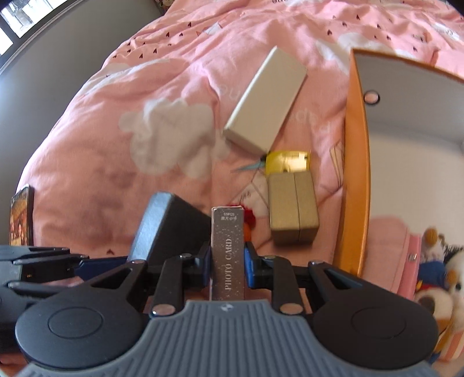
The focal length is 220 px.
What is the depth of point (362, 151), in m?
0.133
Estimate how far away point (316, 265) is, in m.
0.089
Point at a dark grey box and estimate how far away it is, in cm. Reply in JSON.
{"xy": [165, 229], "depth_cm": 16.4}
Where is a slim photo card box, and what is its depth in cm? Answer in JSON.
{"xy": [228, 252], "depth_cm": 13.6}
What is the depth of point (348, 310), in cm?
5.0
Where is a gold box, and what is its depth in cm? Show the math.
Position in the image: (293, 209)
Opposite edges: (269, 210), (317, 206)
Size in the image = √((317 − 269)² + (210 − 206)²) = 48 px
Actual size ≈ 4.4 cm
Distance = focal length × actual size ÷ size in the image = 220 × 4.4 ÷ 48 = 20.2 cm
